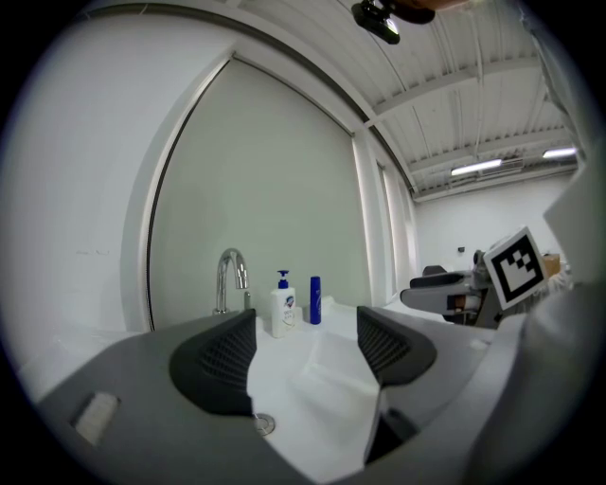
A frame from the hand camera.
In this picture, how far from the camera is the pump bottle at (x=281, y=308) (inches)? Answer in JSON.
Answer: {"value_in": 14.8}
In this image, is the spot at (x=240, y=143) over 50 inches away from the camera? Answer in JSON.
Answer: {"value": false}
Of the spot at (x=372, y=224) and the blue bottle at (x=313, y=299), which sits deeper in the scene? Answer in JSON.
Answer: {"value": "spot at (x=372, y=224)"}
